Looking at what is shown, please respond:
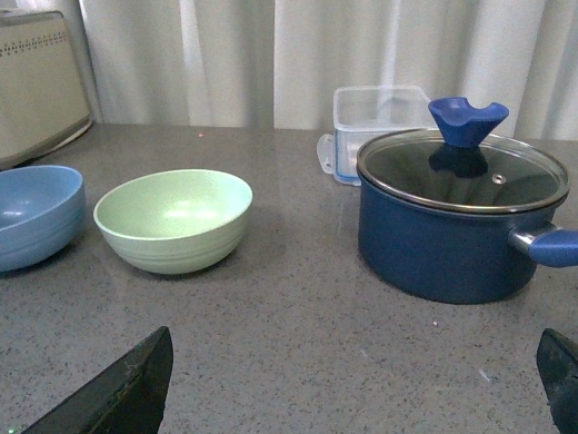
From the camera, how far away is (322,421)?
0.828ft

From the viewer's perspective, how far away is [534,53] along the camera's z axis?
65.5 centimetres

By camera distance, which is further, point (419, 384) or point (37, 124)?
point (37, 124)

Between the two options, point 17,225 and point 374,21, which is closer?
point 17,225

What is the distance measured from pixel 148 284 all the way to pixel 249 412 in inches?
6.43

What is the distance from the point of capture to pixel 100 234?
0.46 metres

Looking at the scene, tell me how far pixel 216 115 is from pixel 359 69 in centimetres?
25.2

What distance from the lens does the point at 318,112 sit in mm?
739

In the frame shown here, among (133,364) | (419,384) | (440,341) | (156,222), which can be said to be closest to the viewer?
(133,364)

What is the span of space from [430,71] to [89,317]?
0.58 m

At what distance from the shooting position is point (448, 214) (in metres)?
0.30

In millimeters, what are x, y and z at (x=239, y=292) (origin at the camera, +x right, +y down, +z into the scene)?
(-41, 62, 365)

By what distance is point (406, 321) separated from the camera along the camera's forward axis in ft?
1.07

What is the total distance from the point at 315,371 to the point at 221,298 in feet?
0.35

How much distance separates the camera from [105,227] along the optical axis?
35.0cm

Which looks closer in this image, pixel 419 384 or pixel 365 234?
pixel 419 384

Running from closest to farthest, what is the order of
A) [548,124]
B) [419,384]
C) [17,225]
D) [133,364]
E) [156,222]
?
[133,364]
[419,384]
[17,225]
[156,222]
[548,124]

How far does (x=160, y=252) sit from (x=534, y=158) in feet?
1.03

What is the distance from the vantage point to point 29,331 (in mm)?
333

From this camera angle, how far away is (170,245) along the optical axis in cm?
34.1

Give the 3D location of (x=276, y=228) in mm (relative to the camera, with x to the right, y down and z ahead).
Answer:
(-13, 12, 457)

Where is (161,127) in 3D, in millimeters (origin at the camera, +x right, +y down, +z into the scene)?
(-218, -153, 781)

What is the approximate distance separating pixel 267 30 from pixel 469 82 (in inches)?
12.77
